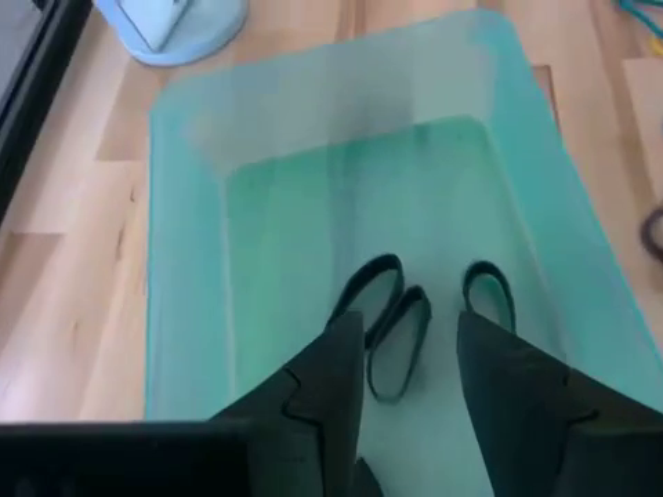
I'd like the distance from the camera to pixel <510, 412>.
roughly 73 millimetres
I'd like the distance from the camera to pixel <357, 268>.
roughly 247 millimetres
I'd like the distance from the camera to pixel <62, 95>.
roughly 353 millimetres
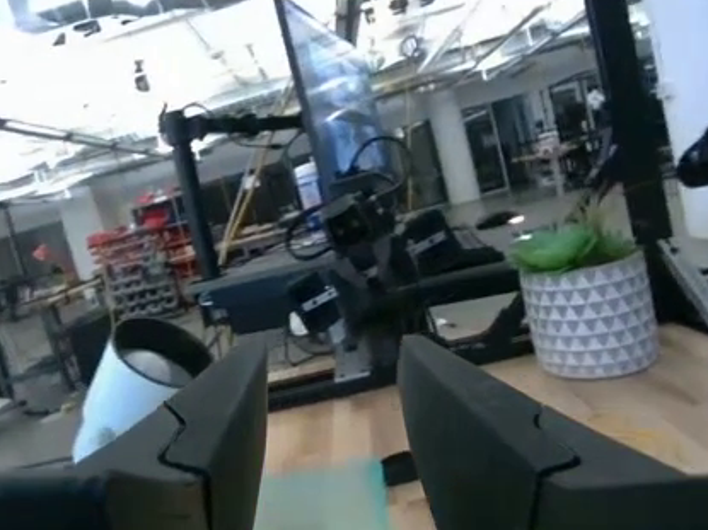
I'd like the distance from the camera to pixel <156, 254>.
roughly 3772 millimetres
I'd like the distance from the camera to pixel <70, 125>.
roughly 4356 millimetres
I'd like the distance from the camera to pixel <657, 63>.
roughly 2936 millimetres
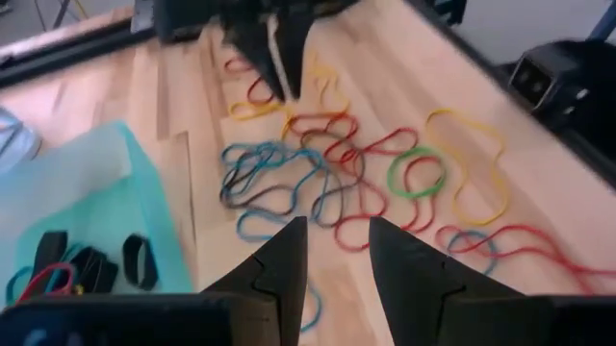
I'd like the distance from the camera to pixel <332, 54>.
roughly 439 millimetres
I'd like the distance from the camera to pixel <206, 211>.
roughly 322 millimetres
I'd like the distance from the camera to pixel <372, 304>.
roughly 242 millimetres
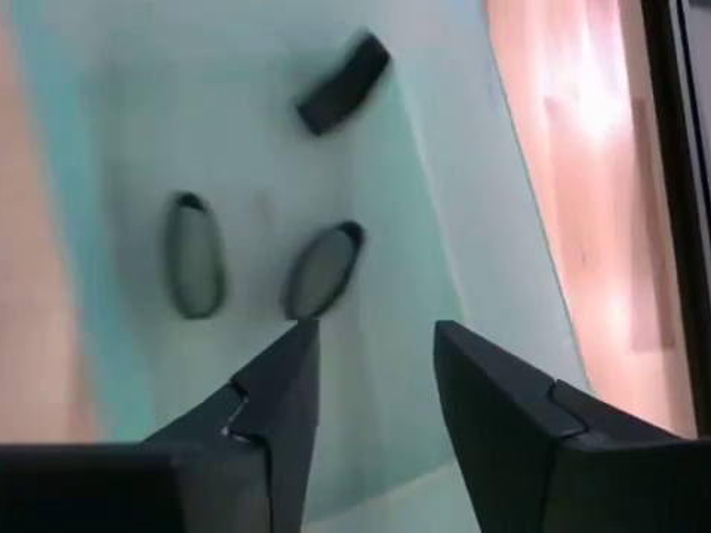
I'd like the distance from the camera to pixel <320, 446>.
roughly 233 millimetres
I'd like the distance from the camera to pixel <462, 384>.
roughly 90 millimetres
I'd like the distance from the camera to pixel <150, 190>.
roughly 222 millimetres
